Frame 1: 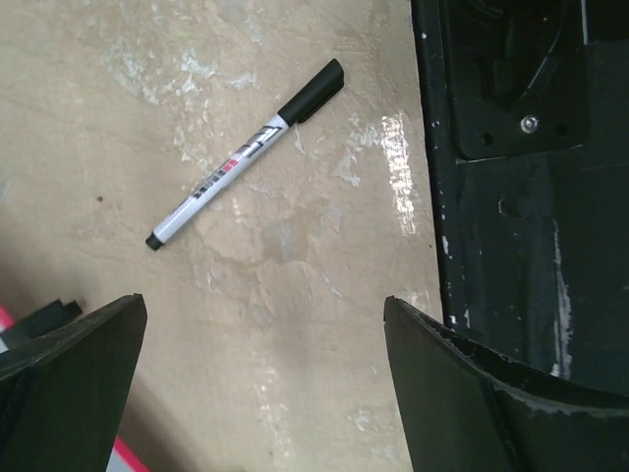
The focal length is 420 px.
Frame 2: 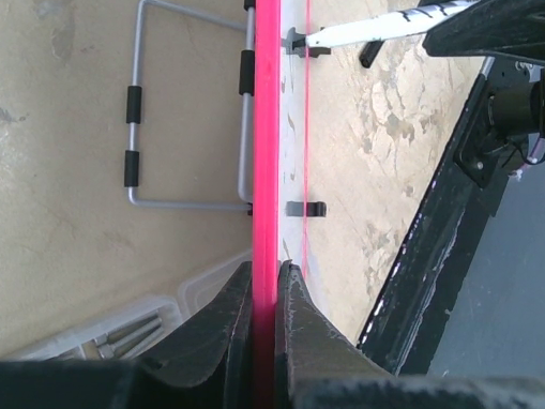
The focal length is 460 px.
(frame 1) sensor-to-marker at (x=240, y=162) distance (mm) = 224
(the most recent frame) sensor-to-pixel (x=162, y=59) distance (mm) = 353
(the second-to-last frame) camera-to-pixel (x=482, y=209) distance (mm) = 242
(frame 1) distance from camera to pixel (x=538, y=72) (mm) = 231
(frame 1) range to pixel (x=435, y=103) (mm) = 236
